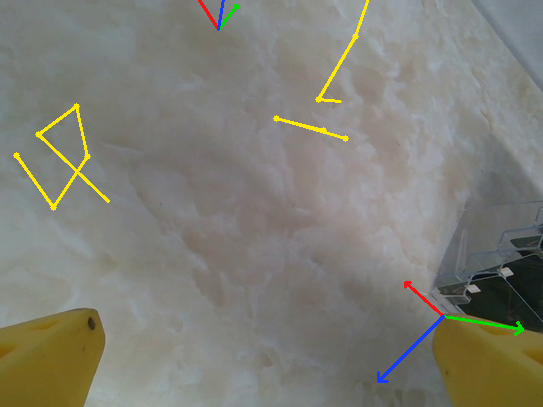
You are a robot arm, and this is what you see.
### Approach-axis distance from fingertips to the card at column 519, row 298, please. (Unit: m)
around 0.152 m

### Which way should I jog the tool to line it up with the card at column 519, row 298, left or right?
right

